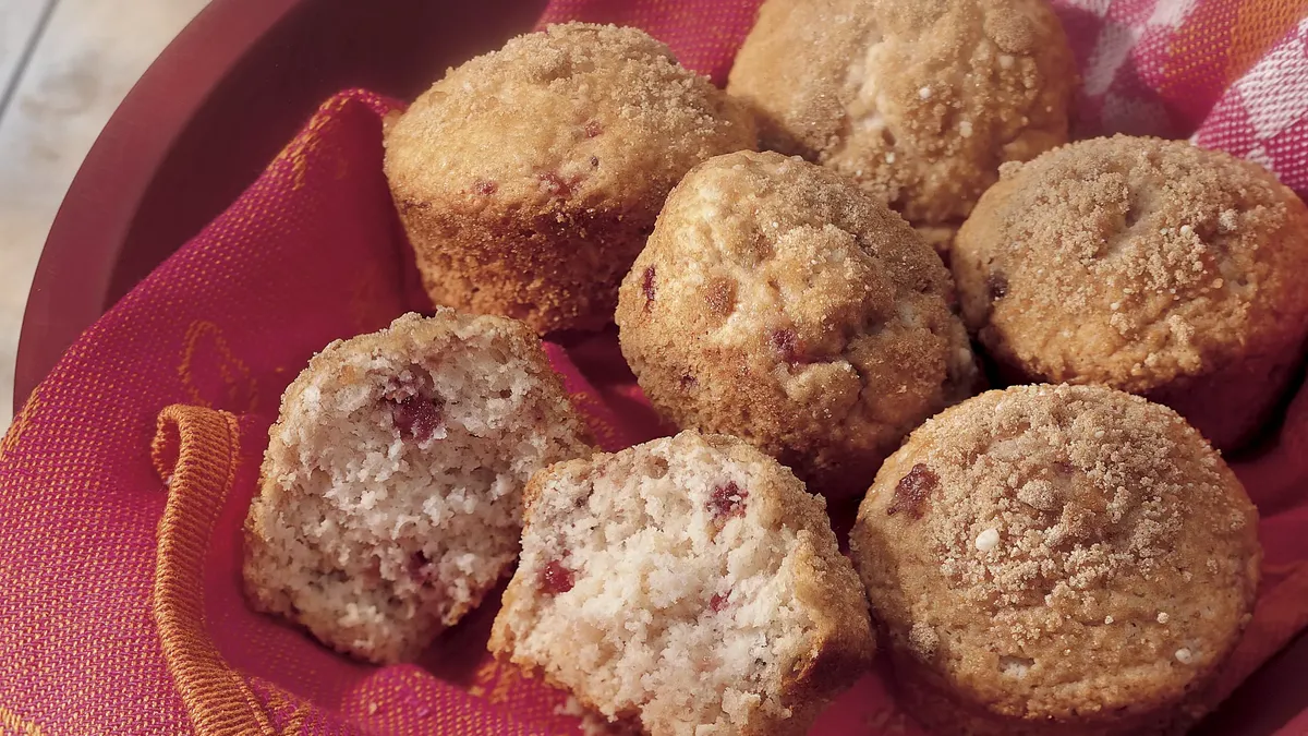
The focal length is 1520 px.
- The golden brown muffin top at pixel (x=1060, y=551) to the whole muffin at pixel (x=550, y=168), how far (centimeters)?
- around 11.5 centimeters
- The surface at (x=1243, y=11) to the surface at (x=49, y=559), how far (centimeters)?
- around 26.1 centimeters
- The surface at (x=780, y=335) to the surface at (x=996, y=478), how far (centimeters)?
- around 4.4 centimeters
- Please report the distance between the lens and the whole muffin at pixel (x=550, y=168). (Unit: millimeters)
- around 287 millimeters
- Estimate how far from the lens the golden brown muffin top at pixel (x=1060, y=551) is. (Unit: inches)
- around 9.9 inches
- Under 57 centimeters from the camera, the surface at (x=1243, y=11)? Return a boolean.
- true
